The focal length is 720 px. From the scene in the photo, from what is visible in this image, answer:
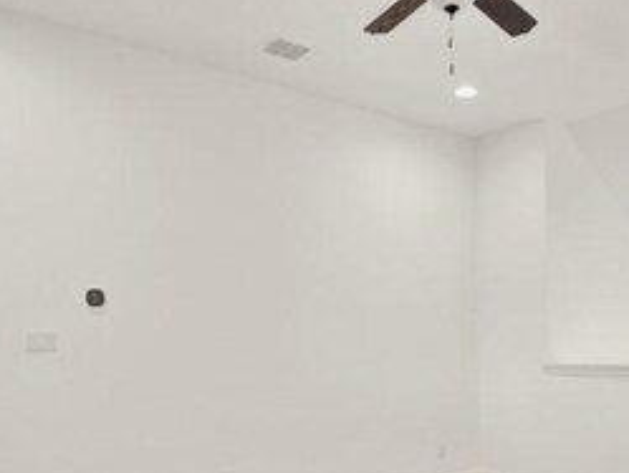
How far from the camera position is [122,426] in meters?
4.19

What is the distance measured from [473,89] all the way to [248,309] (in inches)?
84.3

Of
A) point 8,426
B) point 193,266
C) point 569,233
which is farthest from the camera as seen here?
point 569,233

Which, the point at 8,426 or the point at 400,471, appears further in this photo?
the point at 400,471

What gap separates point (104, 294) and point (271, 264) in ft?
3.59

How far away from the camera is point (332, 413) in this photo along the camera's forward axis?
4984 mm

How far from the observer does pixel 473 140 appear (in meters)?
6.15

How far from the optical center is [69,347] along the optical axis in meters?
4.11

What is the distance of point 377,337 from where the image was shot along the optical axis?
5.30 metres

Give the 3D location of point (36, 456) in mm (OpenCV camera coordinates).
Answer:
(-1438, 1179, 3930)

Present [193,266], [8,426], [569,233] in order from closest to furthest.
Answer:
1. [8,426]
2. [193,266]
3. [569,233]

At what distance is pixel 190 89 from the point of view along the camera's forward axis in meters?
4.75

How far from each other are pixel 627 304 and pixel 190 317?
311 centimetres

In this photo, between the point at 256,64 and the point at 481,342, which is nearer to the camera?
the point at 256,64

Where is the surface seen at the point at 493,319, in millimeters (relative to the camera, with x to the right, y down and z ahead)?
(1488, 692, 5761)

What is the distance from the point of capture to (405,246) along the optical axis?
557 centimetres

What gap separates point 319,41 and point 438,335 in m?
2.43

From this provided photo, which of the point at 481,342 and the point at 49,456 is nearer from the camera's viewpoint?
the point at 49,456

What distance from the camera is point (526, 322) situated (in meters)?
5.49

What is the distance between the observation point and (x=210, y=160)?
4763mm

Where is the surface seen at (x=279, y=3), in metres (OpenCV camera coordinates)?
(-0.15, -1.16, 4.02)

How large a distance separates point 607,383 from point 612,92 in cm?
205

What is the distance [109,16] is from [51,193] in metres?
0.99
